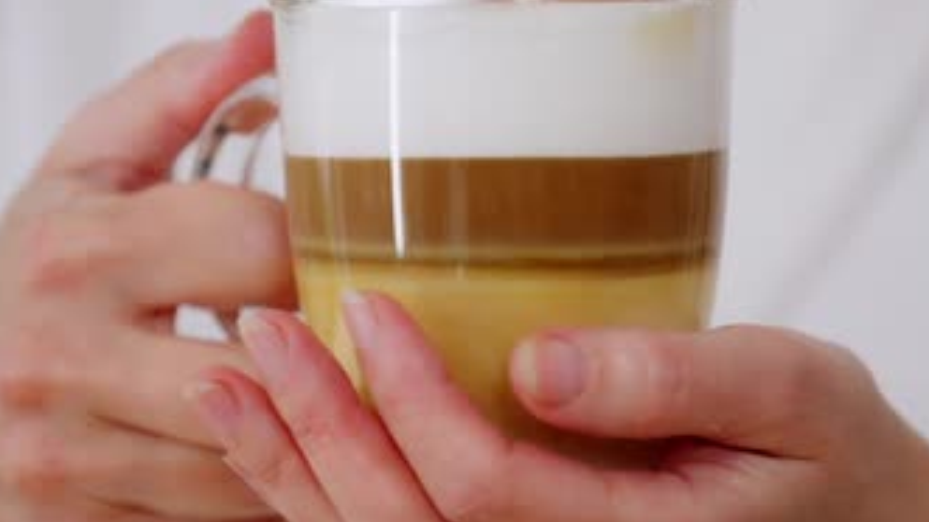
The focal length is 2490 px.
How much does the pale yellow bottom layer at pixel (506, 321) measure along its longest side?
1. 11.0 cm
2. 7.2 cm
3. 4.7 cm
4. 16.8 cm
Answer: 2
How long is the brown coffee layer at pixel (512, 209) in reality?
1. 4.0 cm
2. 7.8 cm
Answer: 2
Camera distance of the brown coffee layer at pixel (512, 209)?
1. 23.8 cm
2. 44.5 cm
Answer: 2
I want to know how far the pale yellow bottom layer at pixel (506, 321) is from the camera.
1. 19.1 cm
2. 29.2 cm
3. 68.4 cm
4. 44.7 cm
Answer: 4
